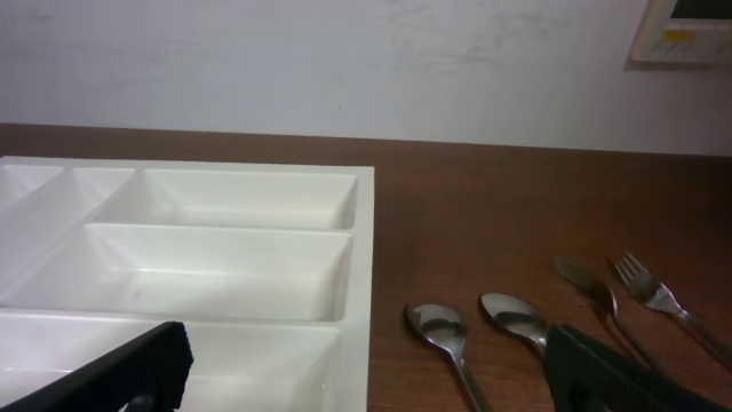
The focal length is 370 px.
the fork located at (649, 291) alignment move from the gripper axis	26.3 cm to the right and 14.2 cm down.
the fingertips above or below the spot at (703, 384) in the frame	Above.
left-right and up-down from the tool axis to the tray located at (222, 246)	12.9 cm to the left and 10.3 cm down.
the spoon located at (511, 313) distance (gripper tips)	26.3 cm.
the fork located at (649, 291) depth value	33.9 cm.
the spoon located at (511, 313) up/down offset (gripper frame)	14.5 cm down.
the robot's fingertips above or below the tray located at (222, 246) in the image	Below.
